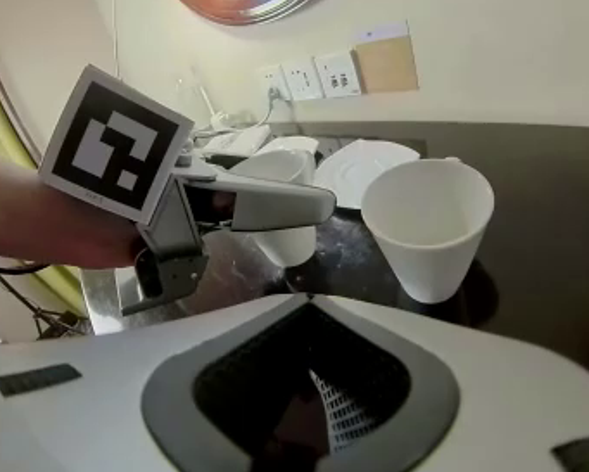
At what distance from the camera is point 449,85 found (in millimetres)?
317

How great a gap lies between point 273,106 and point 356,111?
242mm

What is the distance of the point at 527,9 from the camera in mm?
170

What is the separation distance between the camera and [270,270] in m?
0.295

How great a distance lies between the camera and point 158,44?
0.727 m

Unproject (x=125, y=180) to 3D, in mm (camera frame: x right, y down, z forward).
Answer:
(-87, -24, 119)

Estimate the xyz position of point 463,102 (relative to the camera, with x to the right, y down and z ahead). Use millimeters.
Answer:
(269, -195, 323)

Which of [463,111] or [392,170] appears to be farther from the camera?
[463,111]

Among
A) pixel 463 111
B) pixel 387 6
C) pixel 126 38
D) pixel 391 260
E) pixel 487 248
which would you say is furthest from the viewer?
pixel 126 38

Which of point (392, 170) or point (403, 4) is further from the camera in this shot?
point (403, 4)

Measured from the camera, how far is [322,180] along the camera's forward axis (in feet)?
1.170

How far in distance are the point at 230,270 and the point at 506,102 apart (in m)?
0.451

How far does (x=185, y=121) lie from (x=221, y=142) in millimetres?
519

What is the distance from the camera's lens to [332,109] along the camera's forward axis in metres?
0.496

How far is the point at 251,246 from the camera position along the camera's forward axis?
33.2 centimetres

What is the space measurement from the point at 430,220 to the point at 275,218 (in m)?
0.119

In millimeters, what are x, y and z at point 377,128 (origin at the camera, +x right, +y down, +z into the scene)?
(152, -189, 428)

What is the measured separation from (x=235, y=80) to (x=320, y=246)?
57.5 centimetres

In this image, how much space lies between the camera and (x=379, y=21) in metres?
0.302

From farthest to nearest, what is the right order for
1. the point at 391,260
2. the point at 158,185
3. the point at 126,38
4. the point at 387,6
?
the point at 126,38
the point at 387,6
the point at 391,260
the point at 158,185

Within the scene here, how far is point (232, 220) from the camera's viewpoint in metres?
0.170

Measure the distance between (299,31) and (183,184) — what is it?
1.474 feet

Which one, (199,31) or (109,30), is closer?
(199,31)
